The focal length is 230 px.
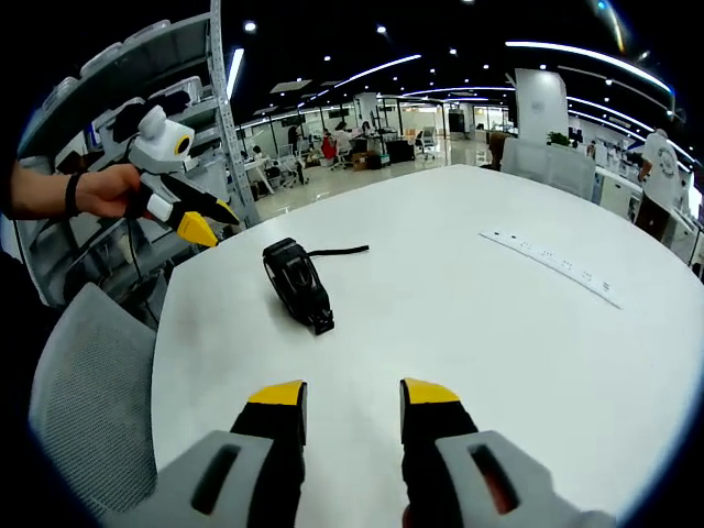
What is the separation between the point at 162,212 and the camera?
0.178 meters

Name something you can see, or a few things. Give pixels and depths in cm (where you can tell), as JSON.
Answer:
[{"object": "grey chair", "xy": [89, 408]}, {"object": "tape measure", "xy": [295, 278], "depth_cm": 24.0}]

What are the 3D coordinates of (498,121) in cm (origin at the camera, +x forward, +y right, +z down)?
(413.2, 362.2, -382.5)

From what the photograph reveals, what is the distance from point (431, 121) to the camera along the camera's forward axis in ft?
15.690

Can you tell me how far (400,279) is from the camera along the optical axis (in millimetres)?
309

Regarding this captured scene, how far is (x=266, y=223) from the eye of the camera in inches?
23.05

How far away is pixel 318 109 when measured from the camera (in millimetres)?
5049

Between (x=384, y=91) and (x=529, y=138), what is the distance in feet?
12.832

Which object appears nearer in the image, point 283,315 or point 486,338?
point 486,338

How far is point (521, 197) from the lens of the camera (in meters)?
0.518

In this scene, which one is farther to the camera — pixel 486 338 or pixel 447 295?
pixel 447 295

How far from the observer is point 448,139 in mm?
4975

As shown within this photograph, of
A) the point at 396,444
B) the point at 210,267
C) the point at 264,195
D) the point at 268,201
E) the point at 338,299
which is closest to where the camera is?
the point at 396,444

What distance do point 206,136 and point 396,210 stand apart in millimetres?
1927

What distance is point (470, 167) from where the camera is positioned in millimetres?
847

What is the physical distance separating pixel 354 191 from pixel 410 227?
32.1cm

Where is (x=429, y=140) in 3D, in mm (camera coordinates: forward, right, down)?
(4702, 1756, -3150)

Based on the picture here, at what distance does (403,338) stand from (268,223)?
492mm
